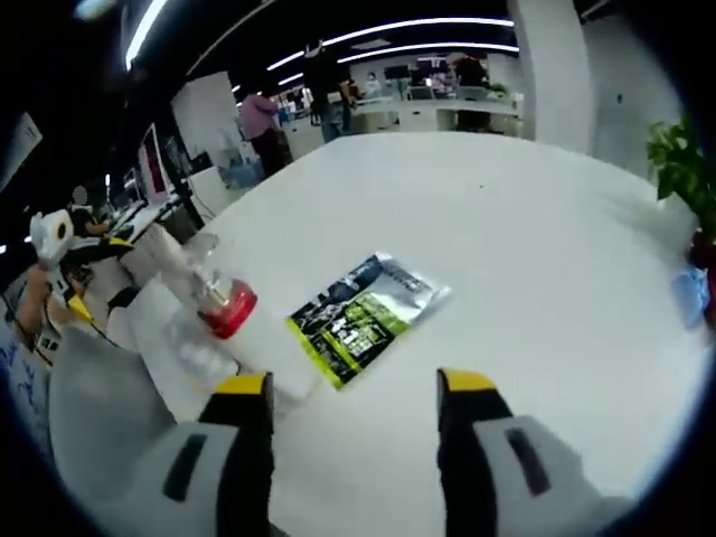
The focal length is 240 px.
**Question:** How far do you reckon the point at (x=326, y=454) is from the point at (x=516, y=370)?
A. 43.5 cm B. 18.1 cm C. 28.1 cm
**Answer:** B

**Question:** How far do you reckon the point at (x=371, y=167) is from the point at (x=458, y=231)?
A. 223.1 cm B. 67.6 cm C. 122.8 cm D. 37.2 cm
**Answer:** D

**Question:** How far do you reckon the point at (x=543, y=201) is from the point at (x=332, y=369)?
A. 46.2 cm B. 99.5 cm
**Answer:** A

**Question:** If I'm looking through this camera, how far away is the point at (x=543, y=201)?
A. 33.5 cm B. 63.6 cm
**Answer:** A

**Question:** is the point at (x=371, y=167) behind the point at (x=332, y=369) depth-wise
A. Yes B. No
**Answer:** A

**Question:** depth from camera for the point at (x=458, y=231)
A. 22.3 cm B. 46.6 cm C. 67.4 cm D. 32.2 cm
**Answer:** D

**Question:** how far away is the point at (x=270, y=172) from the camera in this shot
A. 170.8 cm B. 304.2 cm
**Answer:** B

